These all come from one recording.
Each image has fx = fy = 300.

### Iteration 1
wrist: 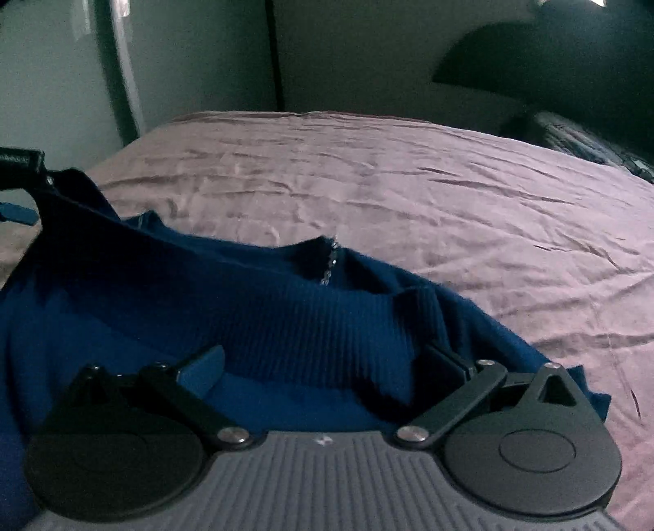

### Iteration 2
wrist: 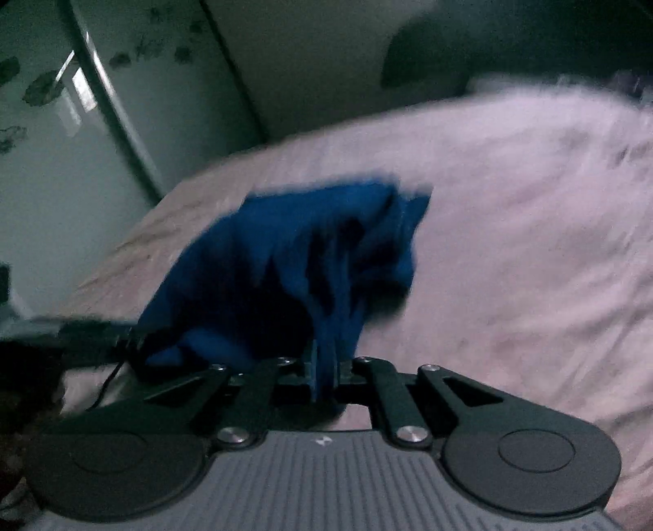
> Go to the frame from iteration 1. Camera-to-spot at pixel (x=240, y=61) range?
It's 1135 millimetres away.
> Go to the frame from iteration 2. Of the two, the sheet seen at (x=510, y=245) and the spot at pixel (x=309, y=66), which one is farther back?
The spot at pixel (x=309, y=66) is the farther one.
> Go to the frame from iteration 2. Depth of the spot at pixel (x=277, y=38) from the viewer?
About 1219 millimetres.
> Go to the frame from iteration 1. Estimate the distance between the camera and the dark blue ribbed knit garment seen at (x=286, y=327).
It's 143 millimetres away.
